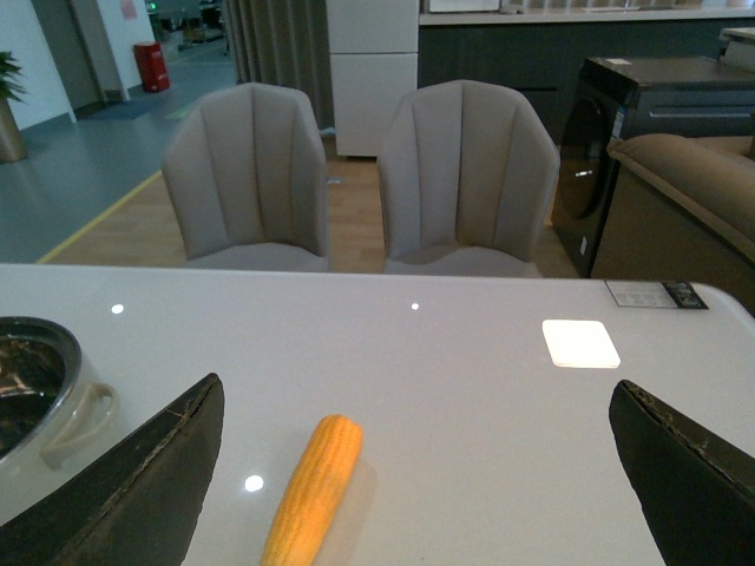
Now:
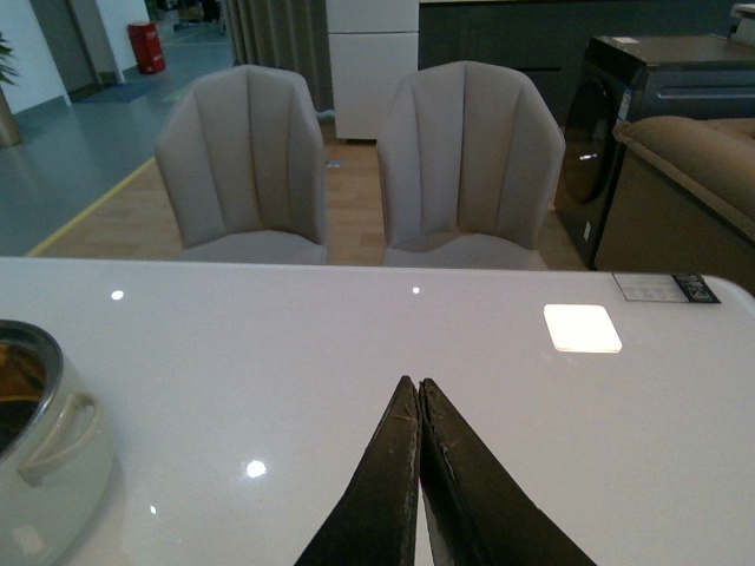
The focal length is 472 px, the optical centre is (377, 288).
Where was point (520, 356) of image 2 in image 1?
[516, 359]
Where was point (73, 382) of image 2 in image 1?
[90, 375]
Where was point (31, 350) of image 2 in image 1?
[50, 345]
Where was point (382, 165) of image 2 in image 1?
[383, 180]
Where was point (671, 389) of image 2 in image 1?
[661, 390]
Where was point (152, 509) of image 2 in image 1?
hidden
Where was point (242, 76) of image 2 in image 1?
[247, 93]
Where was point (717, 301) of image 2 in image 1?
[705, 307]
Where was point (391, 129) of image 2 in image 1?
[391, 145]
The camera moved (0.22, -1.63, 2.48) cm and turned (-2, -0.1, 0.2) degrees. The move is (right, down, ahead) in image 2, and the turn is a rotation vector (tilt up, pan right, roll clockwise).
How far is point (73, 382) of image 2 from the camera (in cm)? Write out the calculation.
Same point in image 1: (90, 375)
Lens distortion: small
With the camera's turn undone = (90, 375) rotated by (2, 0.1, -0.2) degrees = (93, 359)
Shift in y = 359 − 382 = -23 px
Pixels from centre = 359 − 288 = 71 px
Depth = (focal length × move down − pixels from centre × move ahead) / shift = (472 × (-1.63) − 71 × 2.48) / (-23) = (-769.36 − 176.08) / (-23) = -945.44 / (-23) = 41.1 cm
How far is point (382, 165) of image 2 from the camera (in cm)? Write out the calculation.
Same point in image 1: (383, 180)
Lens distortion: small
With the camera's turn undone = (383, 180) rotated by (2, 0.1, -0.2) degrees = (383, 162)
Shift in y = 162 − 165 = -3 px, too small to triangulate
Estimated depth ≈ 118.4 cm
